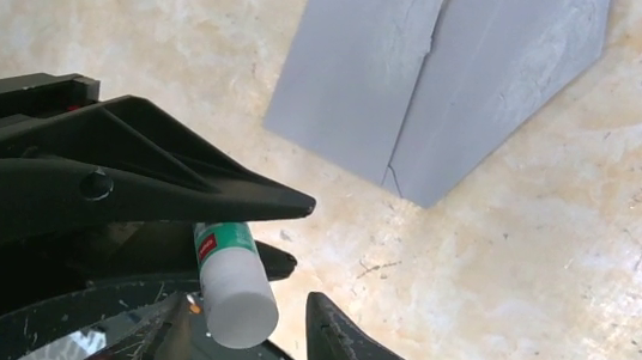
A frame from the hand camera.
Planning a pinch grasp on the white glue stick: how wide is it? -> The true width of the white glue stick is 1.9 cm.
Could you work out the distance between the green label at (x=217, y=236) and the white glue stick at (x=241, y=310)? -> Going straight from the green label at (x=217, y=236) to the white glue stick at (x=241, y=310) covers 3.2 cm.
